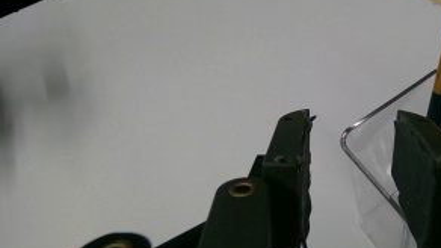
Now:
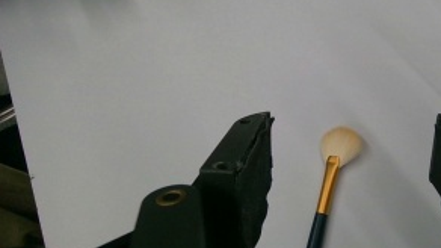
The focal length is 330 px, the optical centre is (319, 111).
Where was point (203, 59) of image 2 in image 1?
[94, 222]
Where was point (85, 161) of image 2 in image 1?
out of view
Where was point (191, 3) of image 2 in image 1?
[99, 151]
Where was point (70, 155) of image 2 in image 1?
out of view
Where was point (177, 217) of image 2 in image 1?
on the gripper
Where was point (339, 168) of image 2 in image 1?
out of view
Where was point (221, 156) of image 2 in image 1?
on the gripper
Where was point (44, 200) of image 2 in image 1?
out of view
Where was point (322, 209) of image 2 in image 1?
out of view
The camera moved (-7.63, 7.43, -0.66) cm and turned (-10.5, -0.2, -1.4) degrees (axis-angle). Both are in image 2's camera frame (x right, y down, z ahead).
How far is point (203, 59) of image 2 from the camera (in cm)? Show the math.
In image 1: (94, 222)
Lens distortion: small
Without the rotation = (94, 222) rotated by (10.5, 0.2, 1.4) degrees = (103, 153)
Disparity in x = 103 - 203 = -100 px
Pixels from centre = 103 - 319 = -216 px
Depth = (focal length * move right - pixels from centre * move ahead) / disparity = (330 * (-7.63) - (-216) * (-0.66)) / (-100) = (-2517.9 - 142.56) / (-100) = -2660.46 / (-100) = 26.6 cm
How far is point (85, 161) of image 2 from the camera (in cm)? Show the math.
In image 1: out of view, so can't triangulate
Depth by eye: about 23.8 cm
